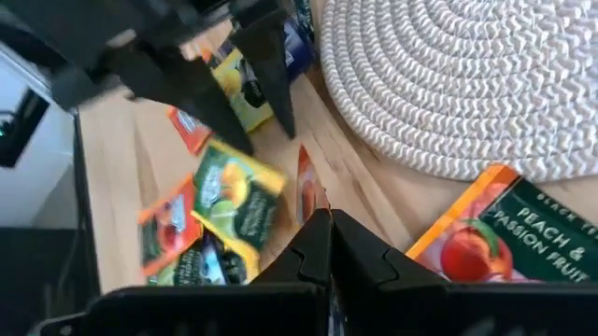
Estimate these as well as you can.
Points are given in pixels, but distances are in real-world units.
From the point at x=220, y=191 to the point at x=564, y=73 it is 20.2 centimeters.
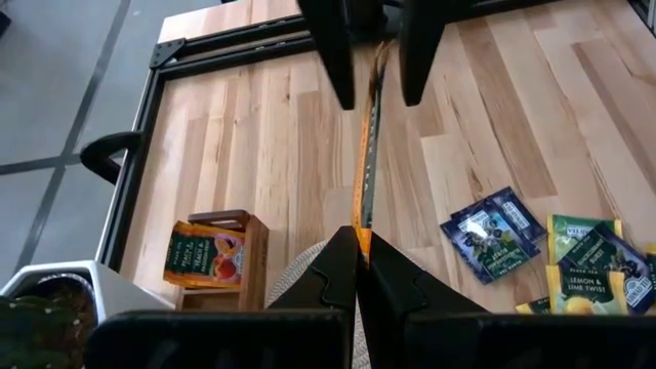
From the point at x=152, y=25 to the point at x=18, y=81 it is 101.0 centimeters.
